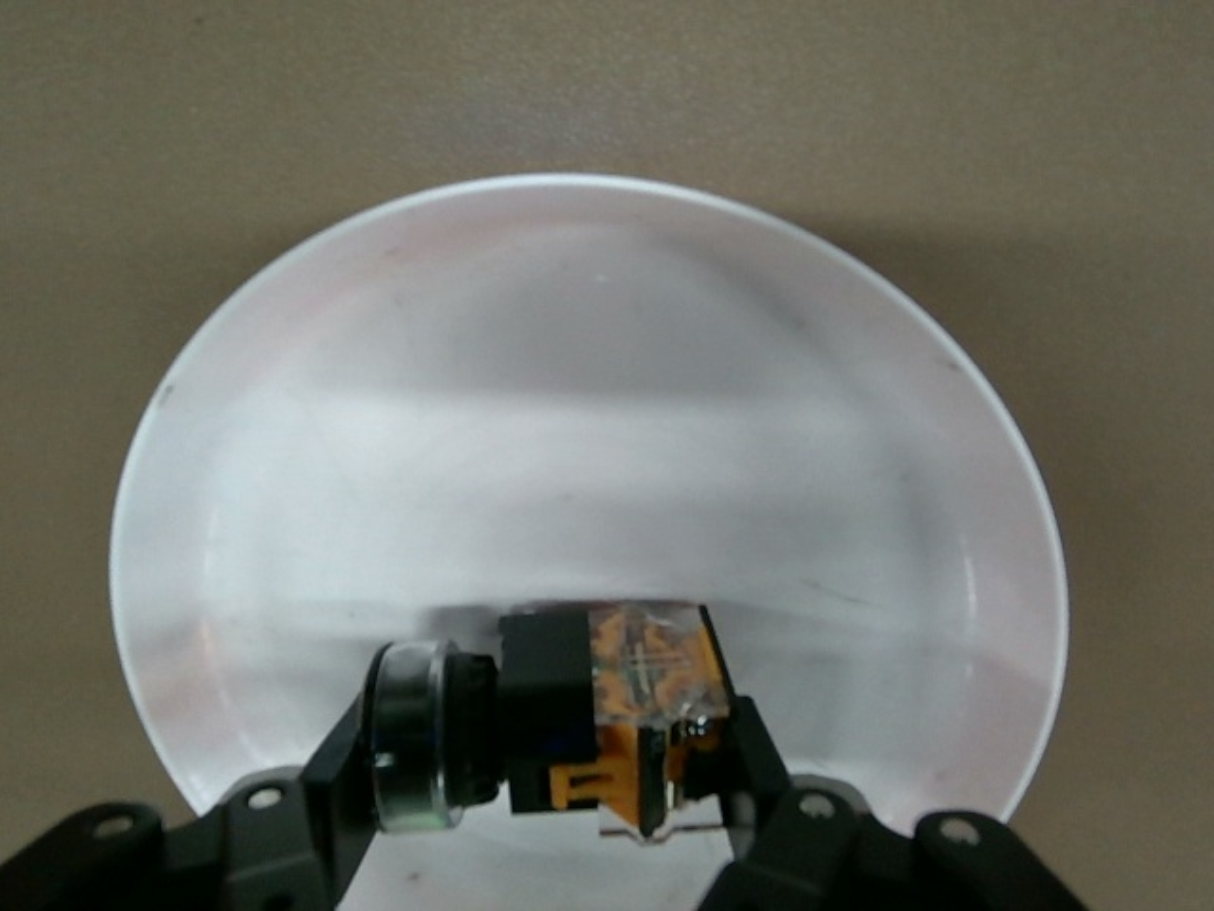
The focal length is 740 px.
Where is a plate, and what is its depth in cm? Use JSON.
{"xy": [503, 393], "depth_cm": 14.5}
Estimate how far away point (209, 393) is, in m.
0.13
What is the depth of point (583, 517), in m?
0.15
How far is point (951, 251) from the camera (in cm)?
13.3
